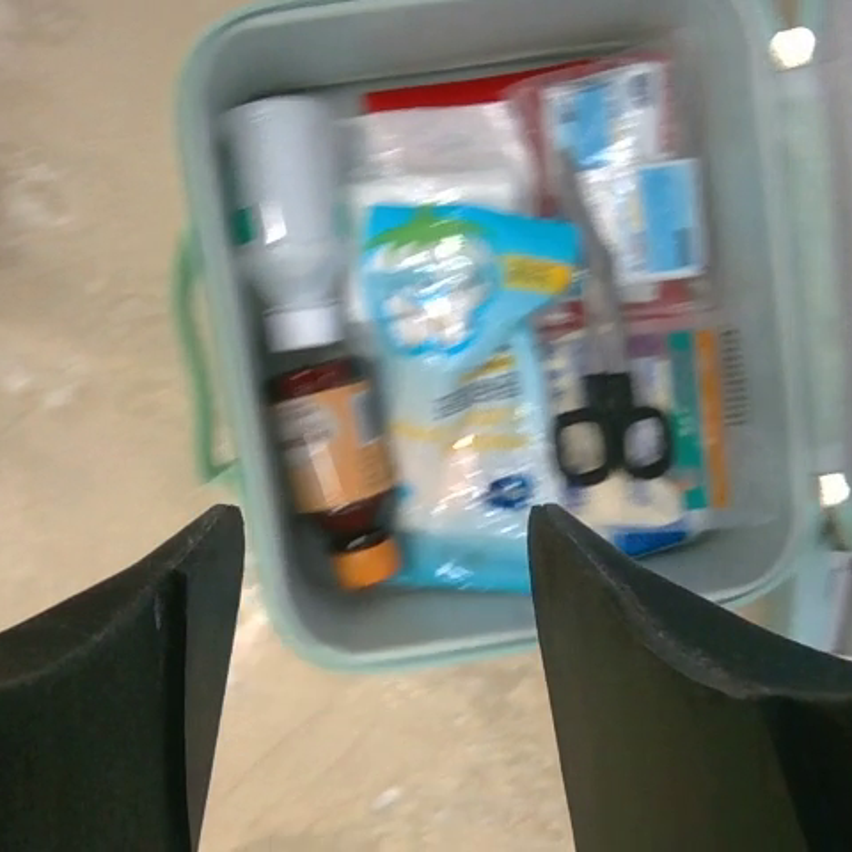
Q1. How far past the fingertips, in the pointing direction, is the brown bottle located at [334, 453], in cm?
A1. 11.6 cm along the approach axis.

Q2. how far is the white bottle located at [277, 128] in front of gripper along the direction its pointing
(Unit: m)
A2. The white bottle located at [277, 128]: 0.205 m.

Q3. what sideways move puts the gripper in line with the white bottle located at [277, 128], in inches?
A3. I'd say 1.8 in left.

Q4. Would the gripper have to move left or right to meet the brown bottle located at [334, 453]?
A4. Left for the brown bottle located at [334, 453].

